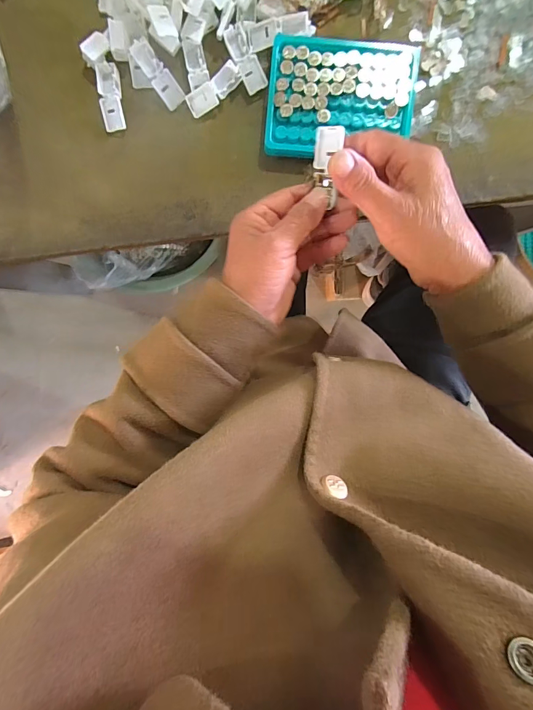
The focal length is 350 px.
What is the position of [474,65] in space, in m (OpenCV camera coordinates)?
(0.193, -0.268, 0.320)

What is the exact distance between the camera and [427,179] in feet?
0.735

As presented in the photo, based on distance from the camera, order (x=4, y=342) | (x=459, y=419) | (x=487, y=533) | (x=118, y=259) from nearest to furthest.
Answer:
(x=487, y=533) → (x=459, y=419) → (x=118, y=259) → (x=4, y=342)

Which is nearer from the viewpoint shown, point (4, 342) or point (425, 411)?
point (425, 411)

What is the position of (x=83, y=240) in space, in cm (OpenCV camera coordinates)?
(-18.2, -11.4, 34.5)

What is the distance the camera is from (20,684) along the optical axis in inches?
4.79

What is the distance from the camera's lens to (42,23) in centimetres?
32.1

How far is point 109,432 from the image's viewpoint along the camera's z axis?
26.2 centimetres

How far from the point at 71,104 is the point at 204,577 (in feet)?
1.331

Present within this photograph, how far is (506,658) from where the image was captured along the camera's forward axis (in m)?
0.105

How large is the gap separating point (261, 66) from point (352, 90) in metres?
0.087

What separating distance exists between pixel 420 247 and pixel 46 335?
3.797 feet

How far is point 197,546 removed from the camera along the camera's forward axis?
0.555ft

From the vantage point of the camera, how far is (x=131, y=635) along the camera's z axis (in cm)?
14.1

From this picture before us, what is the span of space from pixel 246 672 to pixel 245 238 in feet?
0.799

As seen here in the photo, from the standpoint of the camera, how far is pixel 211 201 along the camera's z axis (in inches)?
13.41

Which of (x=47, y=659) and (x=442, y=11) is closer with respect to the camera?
(x=47, y=659)

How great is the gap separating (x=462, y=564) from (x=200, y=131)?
1.248 ft

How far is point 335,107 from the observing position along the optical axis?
0.313 meters

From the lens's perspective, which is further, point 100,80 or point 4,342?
point 4,342

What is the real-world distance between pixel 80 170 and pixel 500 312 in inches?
14.84

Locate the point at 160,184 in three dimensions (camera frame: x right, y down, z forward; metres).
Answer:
(-0.103, -0.167, 0.339)

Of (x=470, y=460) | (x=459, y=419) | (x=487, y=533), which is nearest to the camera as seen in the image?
(x=487, y=533)
